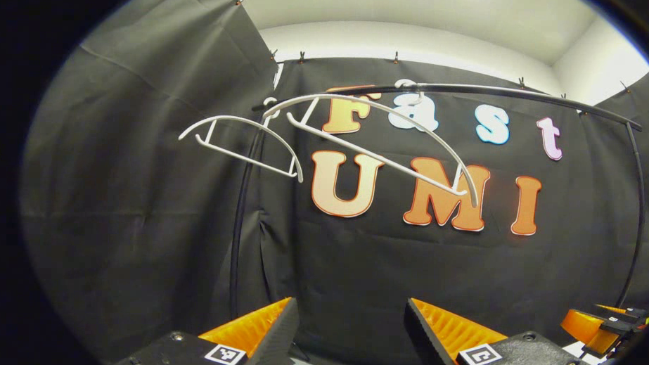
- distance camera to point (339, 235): 91.3 cm
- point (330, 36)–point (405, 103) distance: 129.2 cm
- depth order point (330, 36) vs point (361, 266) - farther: point (330, 36)
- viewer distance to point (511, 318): 51.7 cm
